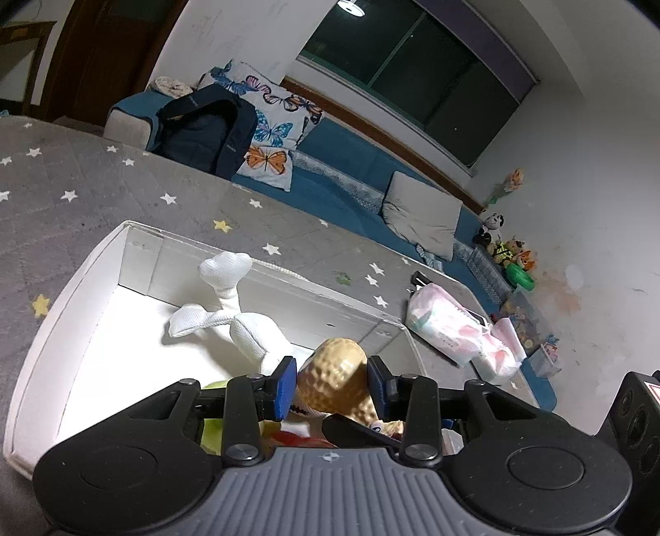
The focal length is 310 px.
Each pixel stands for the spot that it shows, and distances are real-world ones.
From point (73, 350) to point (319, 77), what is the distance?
2.283 metres

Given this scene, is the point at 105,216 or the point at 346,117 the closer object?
the point at 105,216

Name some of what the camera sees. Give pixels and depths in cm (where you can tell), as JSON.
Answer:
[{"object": "white open box", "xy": [62, 297]}, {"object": "dark backpack", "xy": [206, 131], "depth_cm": 97.3}, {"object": "blue sofa", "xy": [342, 172], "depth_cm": 177.7}, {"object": "butterfly pillow", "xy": [272, 128], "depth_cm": 130.7}, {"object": "wrapped tissue pack", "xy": [445, 330], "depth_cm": 42.3}, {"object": "tan peanut-shaped toy", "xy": [334, 374], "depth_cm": 14.5}]

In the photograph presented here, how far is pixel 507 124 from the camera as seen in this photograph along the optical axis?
92.70 inches

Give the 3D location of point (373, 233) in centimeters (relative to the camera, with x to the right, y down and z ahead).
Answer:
(21.6, -30.6, 160.0)

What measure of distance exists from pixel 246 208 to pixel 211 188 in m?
0.064

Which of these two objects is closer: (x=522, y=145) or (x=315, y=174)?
(x=315, y=174)

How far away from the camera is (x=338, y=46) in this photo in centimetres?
180.8

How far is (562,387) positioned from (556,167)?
1711 millimetres

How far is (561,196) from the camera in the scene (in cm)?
181.7

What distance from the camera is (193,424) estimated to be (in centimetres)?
7.6

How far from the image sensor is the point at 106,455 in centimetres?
4.7

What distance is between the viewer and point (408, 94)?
2.172 m

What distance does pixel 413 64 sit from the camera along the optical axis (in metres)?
1.980

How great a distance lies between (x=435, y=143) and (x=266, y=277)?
2.683 m

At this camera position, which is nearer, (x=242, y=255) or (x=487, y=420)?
(x=487, y=420)

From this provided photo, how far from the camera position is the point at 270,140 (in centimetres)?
133.0

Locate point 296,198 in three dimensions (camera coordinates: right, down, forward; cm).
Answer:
(-16.9, -43.7, 139.4)
